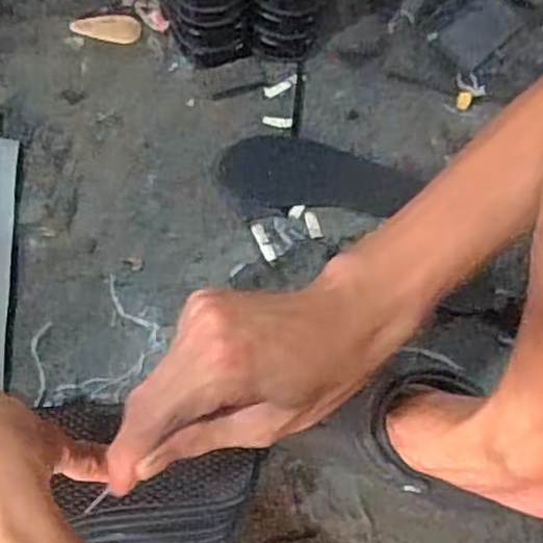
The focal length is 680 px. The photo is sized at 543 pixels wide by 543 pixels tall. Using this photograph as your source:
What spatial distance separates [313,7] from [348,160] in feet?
0.551

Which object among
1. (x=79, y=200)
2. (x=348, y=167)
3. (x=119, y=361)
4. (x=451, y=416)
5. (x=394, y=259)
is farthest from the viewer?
(x=348, y=167)

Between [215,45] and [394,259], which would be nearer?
[394,259]

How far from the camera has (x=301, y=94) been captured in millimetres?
747

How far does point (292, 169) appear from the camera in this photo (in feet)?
2.279

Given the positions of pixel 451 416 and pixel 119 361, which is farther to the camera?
pixel 119 361

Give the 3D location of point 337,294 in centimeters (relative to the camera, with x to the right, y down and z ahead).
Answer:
(3.3, 1.3, 36.1)

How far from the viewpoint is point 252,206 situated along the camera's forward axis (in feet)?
2.168

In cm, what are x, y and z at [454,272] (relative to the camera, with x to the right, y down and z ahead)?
(9.2, 0.2, 37.1)

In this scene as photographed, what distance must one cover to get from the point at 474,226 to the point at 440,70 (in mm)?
441

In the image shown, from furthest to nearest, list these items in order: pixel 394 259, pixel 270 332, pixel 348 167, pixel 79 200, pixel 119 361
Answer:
pixel 348 167 > pixel 79 200 > pixel 119 361 > pixel 394 259 > pixel 270 332

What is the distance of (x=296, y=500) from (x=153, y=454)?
0.778 ft

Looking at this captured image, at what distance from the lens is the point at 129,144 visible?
68.4 cm

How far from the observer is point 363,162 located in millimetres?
713

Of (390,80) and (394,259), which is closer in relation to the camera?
(394,259)

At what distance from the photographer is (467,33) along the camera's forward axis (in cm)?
78.5

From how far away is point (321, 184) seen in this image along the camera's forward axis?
68.9cm

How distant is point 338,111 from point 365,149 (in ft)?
0.173

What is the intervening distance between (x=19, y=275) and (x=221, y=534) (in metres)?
0.286

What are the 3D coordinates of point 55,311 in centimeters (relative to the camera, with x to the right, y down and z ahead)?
(-18.7, 3.4, 57.0)

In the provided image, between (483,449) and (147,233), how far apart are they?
34.9cm

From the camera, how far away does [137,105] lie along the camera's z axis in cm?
70.6

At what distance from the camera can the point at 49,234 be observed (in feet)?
2.004
